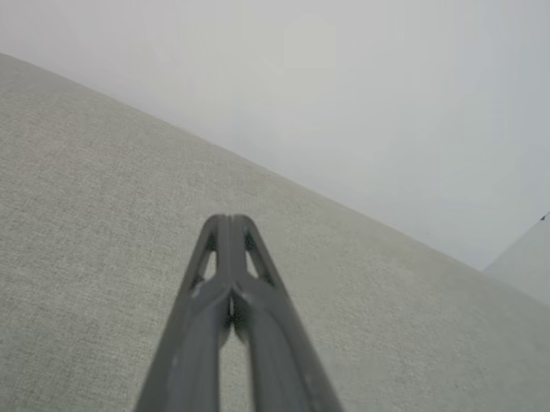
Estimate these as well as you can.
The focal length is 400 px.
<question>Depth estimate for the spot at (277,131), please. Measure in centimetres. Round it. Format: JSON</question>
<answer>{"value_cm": 62}</answer>
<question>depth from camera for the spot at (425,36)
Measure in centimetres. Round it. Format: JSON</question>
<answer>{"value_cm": 56}</answer>
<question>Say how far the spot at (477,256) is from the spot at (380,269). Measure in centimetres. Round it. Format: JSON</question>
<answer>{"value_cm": 55}</answer>
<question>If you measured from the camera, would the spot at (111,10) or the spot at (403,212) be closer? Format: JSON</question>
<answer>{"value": "spot at (111,10)"}</answer>
